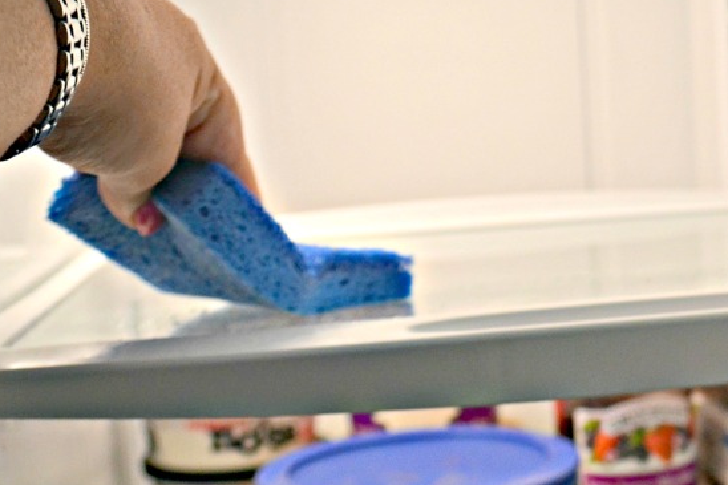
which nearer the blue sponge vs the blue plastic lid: The blue sponge.
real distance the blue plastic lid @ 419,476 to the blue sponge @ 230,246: 256 mm.
